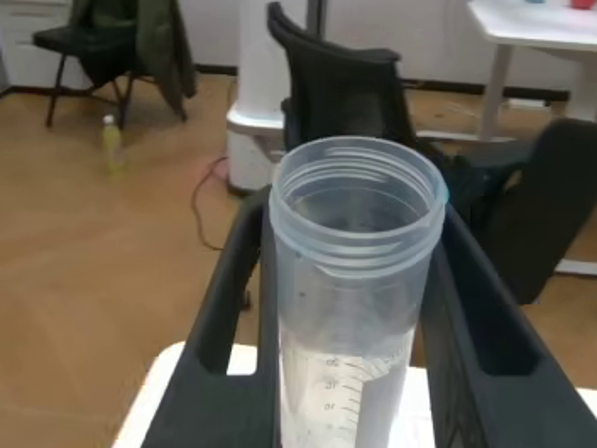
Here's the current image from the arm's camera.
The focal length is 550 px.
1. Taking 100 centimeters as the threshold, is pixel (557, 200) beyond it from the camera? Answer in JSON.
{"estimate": false}
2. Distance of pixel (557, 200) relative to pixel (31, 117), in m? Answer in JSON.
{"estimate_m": 2.405}
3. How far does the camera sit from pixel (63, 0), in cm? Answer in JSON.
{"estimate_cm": 254.7}
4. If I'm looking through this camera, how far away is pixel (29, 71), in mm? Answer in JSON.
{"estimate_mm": 2765}
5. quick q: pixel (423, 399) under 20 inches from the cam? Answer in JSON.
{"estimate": true}
